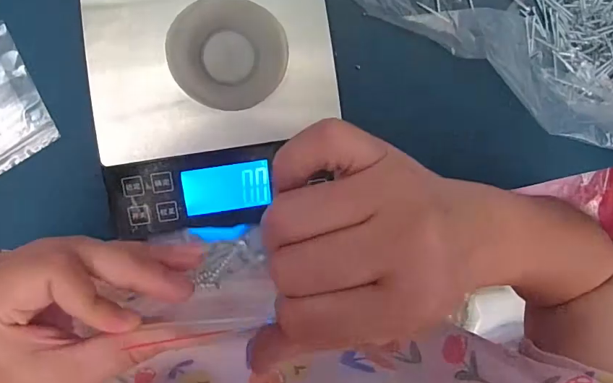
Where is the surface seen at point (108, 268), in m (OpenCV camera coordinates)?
(-0.074, 0.031, 0.156)

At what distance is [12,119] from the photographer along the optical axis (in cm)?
26.6

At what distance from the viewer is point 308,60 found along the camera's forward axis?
0.910 feet

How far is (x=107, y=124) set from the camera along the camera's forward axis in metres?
0.26

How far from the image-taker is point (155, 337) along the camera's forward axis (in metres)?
0.16

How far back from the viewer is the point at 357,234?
0.462 feet

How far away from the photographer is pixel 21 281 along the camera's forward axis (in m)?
0.13

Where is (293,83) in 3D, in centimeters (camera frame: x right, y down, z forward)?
(-0.8, -6.8, 27.8)

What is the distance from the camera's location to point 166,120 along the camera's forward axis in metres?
0.27

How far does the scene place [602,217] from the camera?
59.4cm

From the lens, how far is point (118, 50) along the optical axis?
0.25m
